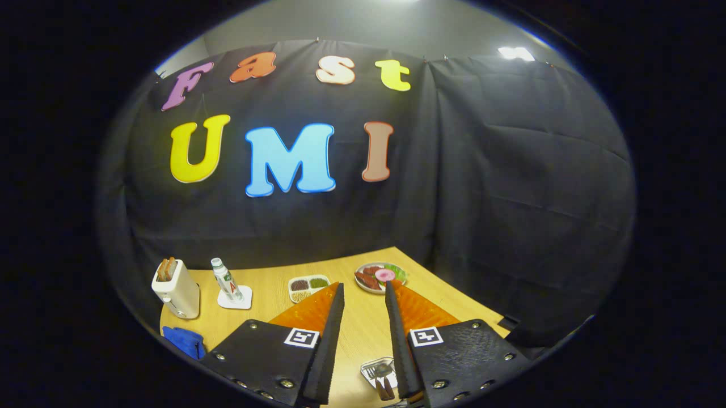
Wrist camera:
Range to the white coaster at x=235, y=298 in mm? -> 427 millimetres.
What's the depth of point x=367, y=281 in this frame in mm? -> 611 millimetres.
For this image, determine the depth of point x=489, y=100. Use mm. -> 568 millimetres.
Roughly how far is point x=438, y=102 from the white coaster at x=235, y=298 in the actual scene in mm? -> 1368 millimetres.
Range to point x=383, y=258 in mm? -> 845 millimetres.
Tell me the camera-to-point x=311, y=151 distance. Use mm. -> 670 millimetres.
